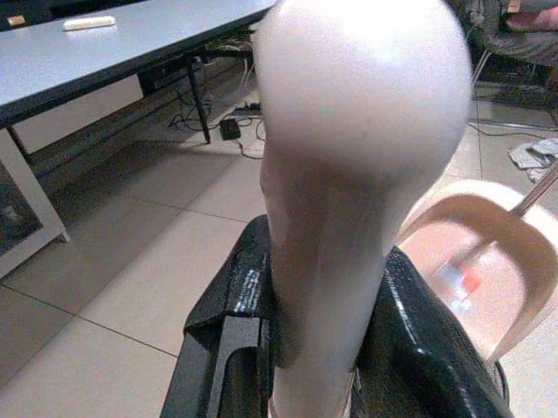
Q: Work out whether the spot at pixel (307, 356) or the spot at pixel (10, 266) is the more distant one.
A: the spot at pixel (10, 266)
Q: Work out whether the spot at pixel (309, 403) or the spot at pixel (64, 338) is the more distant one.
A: the spot at pixel (64, 338)
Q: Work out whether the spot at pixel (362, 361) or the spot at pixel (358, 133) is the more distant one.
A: the spot at pixel (362, 361)
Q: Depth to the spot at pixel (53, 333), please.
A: ~37.8 inches
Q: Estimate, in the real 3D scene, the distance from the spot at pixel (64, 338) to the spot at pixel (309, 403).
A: ~42.9 inches
